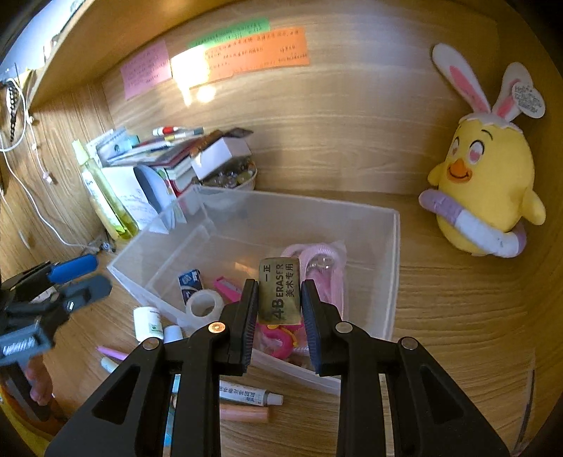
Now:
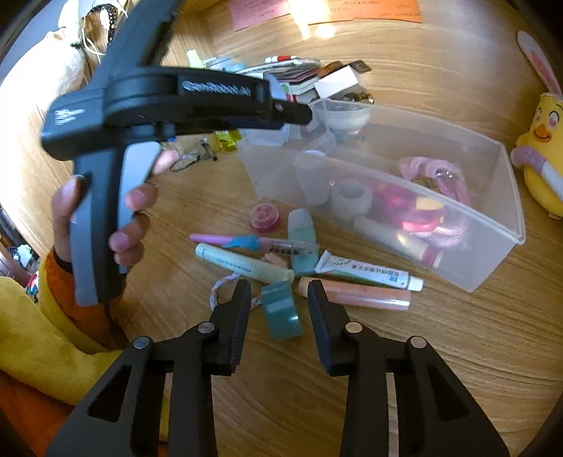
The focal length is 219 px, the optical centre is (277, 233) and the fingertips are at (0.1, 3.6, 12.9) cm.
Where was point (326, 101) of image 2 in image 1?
[198, 187]
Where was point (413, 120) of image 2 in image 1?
[291, 201]
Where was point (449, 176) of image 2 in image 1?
[325, 266]
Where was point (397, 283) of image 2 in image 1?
[254, 402]
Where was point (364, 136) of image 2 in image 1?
[246, 212]
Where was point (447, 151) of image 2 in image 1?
[328, 228]
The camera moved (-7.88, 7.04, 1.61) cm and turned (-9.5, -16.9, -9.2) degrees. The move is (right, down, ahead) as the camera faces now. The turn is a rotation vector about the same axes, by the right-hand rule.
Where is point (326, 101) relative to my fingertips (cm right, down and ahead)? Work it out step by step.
Same point in image 1: (198, 187)
Lens distortion: too large to triangulate
Depth by eye: about 26.0 cm
Right of the camera: about 6.9 cm
Down from the camera: about -18.6 cm
From the fingertips = (right, down, depth) - fingertips = (6.9, -18.6, 26.0) - (0.1, 3.6, 12.9) = (6.8, -22.2, 13.1) cm
Between the fingers? no
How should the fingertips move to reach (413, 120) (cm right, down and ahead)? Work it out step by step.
Same point in image 1: (291, 201)
Lens distortion: too large to triangulate
Depth by eye: about 19.2 cm
Right of the camera: about 15.9 cm
Down from the camera: about -13.2 cm
From the fingertips = (right, down, depth) - fingertips = (15.9, -13.2, 19.2) - (0.1, 3.6, 12.9) = (15.8, -16.8, 6.3) cm
Between the fingers? no
